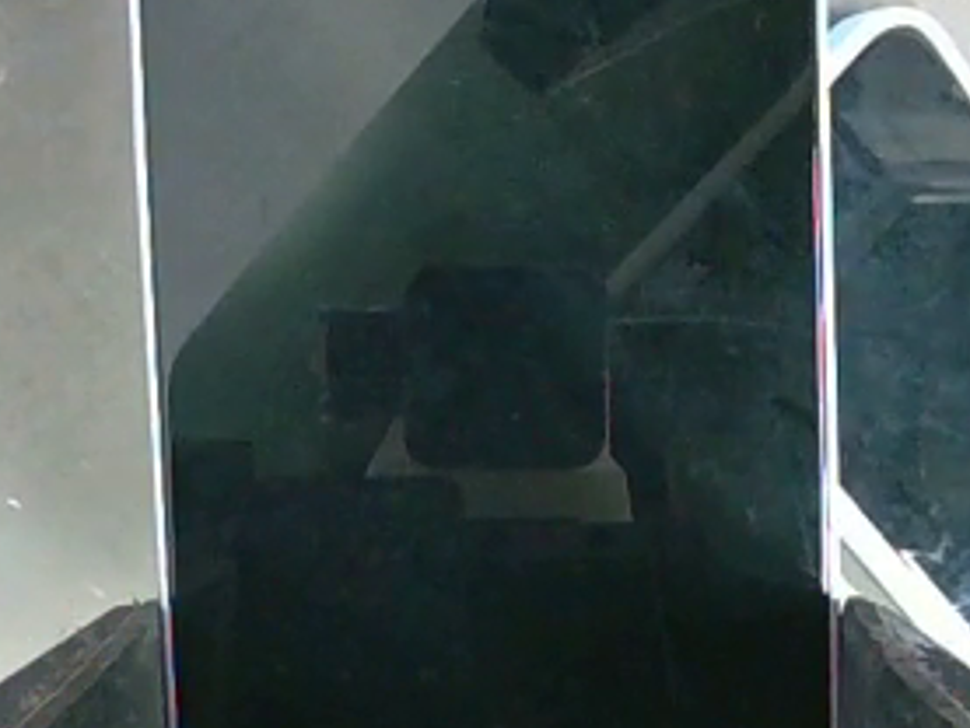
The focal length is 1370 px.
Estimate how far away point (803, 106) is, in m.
0.137
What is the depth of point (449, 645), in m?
0.141
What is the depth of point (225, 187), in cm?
13.6
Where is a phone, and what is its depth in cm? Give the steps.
Position in the image: (481, 183)
Edge pixels: (156, 383), (818, 359)
Apparent size = sqrt((818 - 156)^2 + (383 - 359)^2) = 662 px
Actual size: about 6.7 cm
Distance = focal length * actual size / apparent size = 1370 * 6.7 / 662 = 13.9 cm
